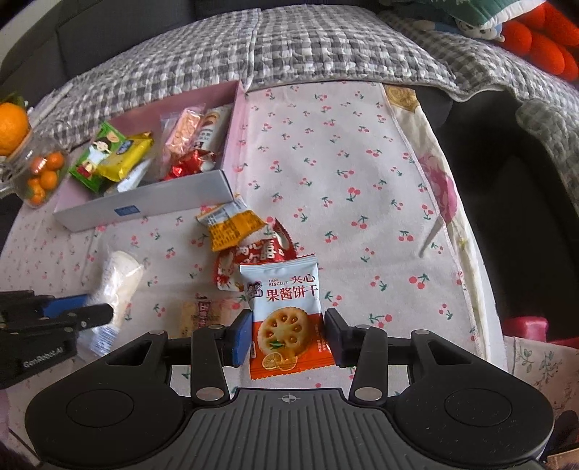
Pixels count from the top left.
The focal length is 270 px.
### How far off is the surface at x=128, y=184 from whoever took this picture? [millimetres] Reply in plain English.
From the lens, the surface at x=128, y=184 is about 268 mm away.

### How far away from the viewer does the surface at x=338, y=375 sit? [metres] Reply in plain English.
The surface at x=338, y=375 sits 0.181 m from the camera.

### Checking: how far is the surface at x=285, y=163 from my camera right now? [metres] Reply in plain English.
The surface at x=285, y=163 has a depth from the camera of 0.288 m.

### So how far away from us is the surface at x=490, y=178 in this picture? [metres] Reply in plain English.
The distance from the camera to the surface at x=490, y=178 is 0.420 m.

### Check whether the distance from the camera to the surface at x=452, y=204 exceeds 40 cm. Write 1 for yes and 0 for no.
0

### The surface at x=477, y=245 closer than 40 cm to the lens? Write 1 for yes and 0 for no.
1

